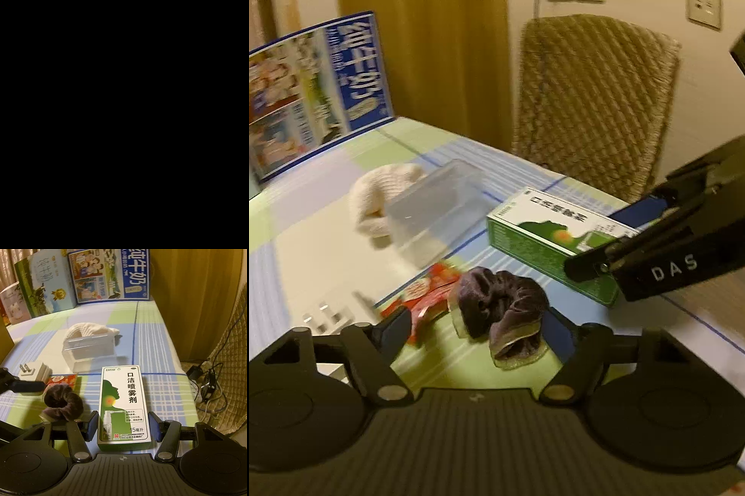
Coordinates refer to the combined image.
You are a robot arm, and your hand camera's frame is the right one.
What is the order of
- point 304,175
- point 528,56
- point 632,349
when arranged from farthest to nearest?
1. point 528,56
2. point 304,175
3. point 632,349

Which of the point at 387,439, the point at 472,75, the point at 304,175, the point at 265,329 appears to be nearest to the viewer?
the point at 387,439

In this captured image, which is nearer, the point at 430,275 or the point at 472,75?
the point at 430,275

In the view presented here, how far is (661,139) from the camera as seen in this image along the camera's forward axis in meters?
0.560

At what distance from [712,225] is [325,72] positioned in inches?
20.22

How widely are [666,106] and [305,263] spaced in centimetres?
69.2

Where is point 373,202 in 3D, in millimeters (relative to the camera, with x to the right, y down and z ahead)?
(-100, -37, 214)

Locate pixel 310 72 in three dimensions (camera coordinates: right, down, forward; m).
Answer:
(-0.291, -0.280, 0.314)

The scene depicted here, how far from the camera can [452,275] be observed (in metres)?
0.204

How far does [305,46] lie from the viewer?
11.02 inches

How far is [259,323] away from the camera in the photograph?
174 mm

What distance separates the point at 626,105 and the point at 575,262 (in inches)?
21.94

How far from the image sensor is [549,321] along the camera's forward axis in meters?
0.123

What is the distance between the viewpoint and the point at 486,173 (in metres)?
0.317

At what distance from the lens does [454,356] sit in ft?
0.551

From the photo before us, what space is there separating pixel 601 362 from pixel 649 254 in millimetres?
51

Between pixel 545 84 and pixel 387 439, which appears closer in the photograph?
pixel 387 439

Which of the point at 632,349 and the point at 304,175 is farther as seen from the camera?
the point at 304,175

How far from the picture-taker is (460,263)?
223 mm

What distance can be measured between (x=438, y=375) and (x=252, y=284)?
216 mm

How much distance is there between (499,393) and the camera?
6.2 cm

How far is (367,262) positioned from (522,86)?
26.89 inches

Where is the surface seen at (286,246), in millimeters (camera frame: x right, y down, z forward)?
(-222, -1, 241)
